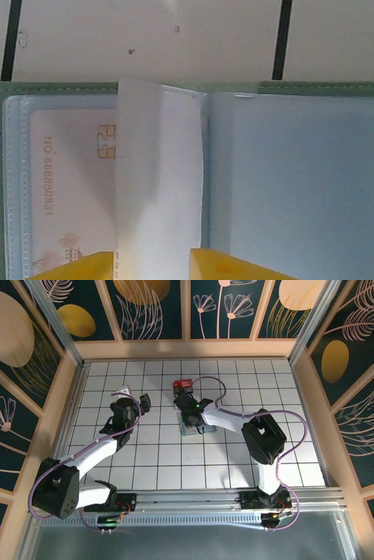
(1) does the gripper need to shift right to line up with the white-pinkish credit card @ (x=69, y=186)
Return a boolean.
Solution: false
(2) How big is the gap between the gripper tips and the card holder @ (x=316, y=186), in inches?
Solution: about 2.8 inches
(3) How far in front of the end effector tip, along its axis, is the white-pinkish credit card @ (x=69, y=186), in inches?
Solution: about 1.5 inches
